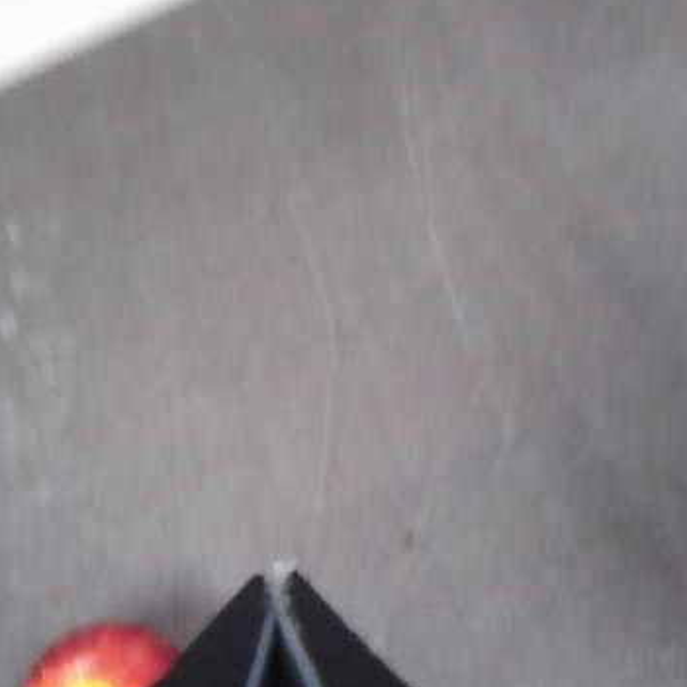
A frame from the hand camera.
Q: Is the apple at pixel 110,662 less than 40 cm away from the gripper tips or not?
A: Yes
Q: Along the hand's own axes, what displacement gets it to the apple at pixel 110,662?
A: 6.9 cm to the left, 15.0 cm down and 18.9 cm forward
